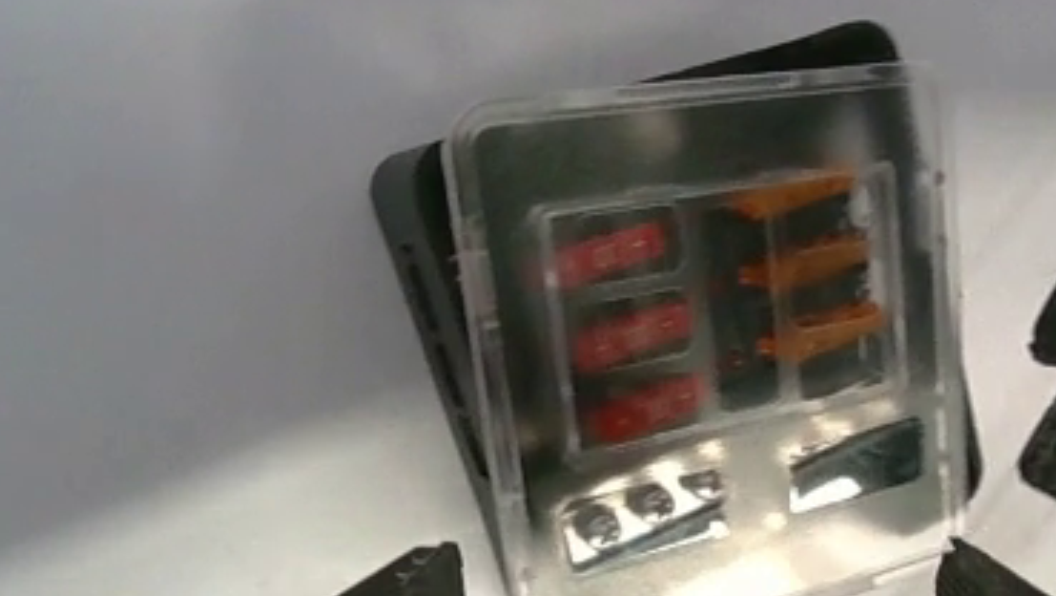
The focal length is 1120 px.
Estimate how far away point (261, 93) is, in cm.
17.3
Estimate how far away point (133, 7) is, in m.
0.164
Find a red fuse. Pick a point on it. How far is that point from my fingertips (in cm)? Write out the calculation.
Where the fingertips would meet: at (652, 558), depth ≈ 15.0 cm
Red fuse: at (651, 330), depth ≈ 17.1 cm
Forward = object depth - fingertip depth = 17.1 - 15.0 = 2.1 cm
Right of the fingertips ≈ -0.1 cm
Down from the fingertips ≈ -3.2 cm
Straight-line distance = sqrt(forward^2 + right^2 + down^2) = sqrt(2.1^2 + (-0.1)^2 + (-3.2)^2) = 3.8 cm
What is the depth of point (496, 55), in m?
0.189
